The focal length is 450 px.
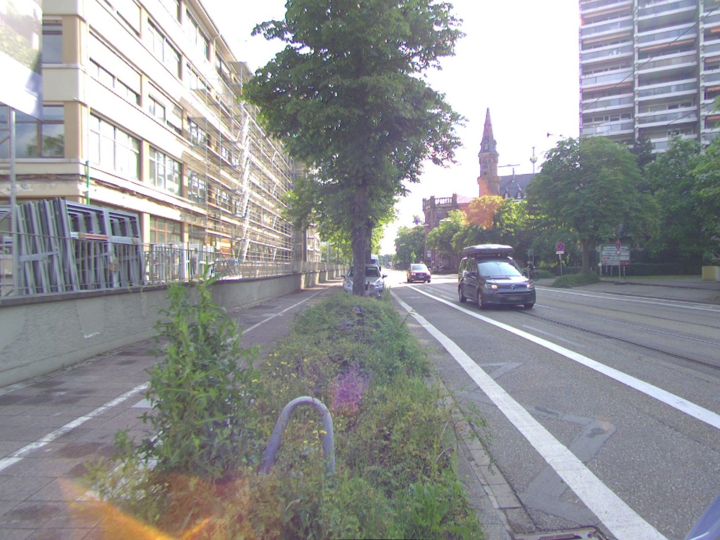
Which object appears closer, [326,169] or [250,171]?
[326,169]

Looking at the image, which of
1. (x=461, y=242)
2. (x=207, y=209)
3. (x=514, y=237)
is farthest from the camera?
(x=461, y=242)

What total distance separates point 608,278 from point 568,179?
29.9 feet

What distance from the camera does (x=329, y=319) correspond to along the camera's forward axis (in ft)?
23.8

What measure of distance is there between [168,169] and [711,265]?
128 feet

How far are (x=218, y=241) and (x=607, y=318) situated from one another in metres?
33.4

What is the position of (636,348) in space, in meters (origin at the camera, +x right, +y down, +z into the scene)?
(4.63, 1.26, 7.27)

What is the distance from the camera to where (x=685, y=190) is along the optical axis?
3808 centimetres

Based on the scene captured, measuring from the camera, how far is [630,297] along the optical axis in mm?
19358

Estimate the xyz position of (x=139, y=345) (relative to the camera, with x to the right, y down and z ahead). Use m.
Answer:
(-4.02, 1.32, 8.37)

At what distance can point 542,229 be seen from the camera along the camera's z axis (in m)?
57.1

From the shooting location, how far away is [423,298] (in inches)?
842

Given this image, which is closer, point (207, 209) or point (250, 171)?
point (207, 209)

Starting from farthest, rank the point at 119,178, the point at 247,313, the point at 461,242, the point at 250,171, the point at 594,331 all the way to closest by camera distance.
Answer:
the point at 461,242, the point at 250,171, the point at 119,178, the point at 247,313, the point at 594,331

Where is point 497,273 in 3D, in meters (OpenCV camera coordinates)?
(5.07, 0.14, 16.26)

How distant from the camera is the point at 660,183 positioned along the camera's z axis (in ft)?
123

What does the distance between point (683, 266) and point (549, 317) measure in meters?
34.5

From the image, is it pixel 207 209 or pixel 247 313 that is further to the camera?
pixel 207 209

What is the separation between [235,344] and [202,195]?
1054 inches

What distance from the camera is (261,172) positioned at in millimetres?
57592

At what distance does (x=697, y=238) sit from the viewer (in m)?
36.8

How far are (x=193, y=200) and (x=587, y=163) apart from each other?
102 feet

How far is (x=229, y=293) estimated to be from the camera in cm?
1382
